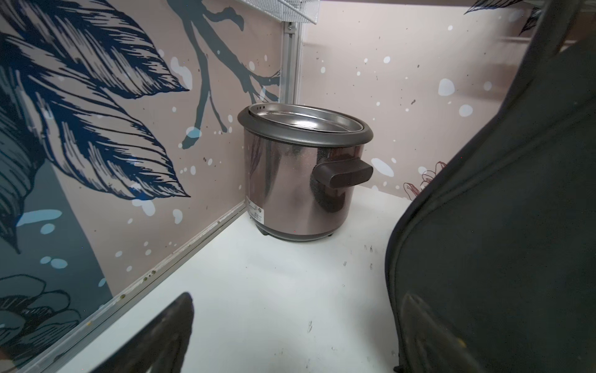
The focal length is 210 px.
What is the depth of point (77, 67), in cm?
20.3
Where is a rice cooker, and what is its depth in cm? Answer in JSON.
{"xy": [291, 181], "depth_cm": 27.2}
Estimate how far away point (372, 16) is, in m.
0.445
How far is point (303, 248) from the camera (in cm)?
33.8
